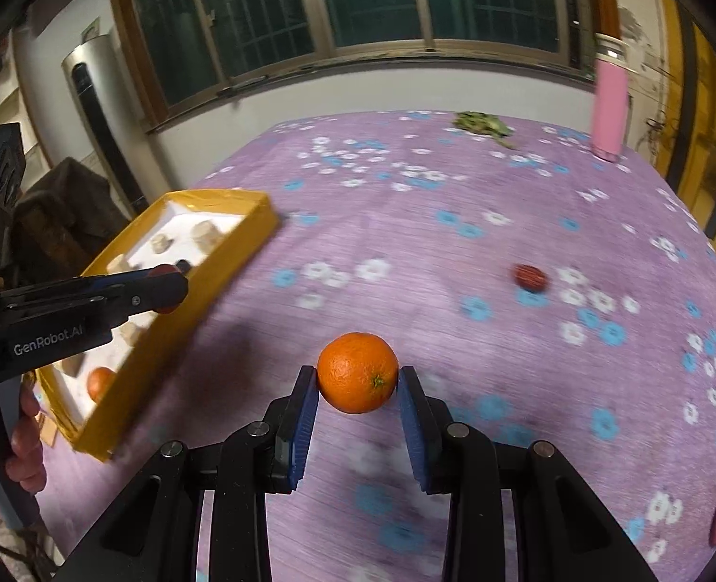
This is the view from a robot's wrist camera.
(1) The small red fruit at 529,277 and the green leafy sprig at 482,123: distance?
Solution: 0.375 m.
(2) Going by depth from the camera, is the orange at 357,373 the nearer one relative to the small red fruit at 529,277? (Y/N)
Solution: Y.
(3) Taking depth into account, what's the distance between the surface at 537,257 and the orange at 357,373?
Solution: 0.200 m.
